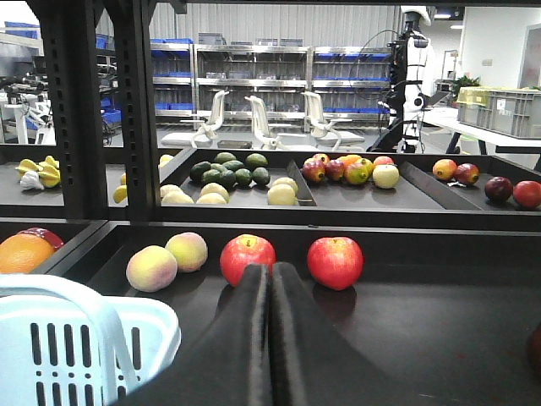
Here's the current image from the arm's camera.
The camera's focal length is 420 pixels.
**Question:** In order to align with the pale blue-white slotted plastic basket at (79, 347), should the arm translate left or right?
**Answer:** left

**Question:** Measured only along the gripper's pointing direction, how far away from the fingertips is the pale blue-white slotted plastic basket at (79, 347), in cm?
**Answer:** ~22.4 cm

